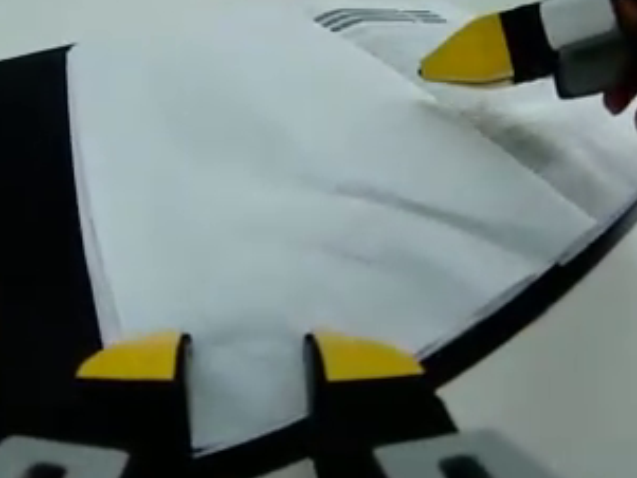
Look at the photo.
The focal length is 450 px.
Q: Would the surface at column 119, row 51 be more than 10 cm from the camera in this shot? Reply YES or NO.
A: YES
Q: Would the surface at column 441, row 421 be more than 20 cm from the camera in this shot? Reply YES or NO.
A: NO
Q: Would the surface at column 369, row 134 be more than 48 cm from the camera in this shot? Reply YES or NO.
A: NO
